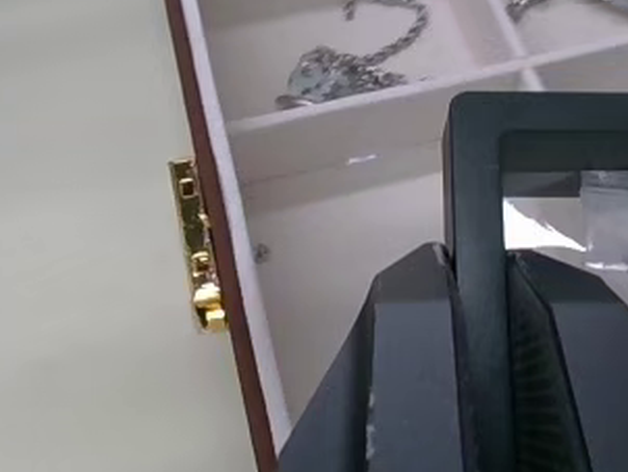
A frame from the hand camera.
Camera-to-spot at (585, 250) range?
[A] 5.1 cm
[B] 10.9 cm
[B] 10.9 cm
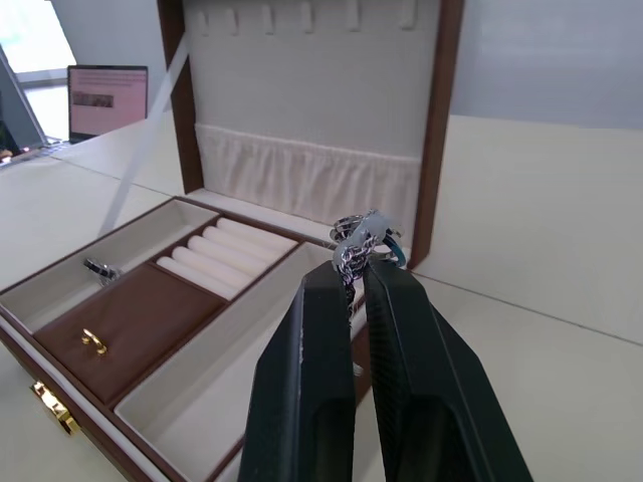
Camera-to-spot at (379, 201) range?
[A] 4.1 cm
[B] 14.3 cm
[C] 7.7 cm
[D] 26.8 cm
[D] 26.8 cm
